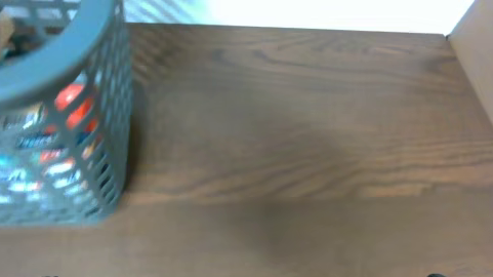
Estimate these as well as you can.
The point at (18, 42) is 10 cm above the table.
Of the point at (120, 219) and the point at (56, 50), the point at (120, 219) is lower.
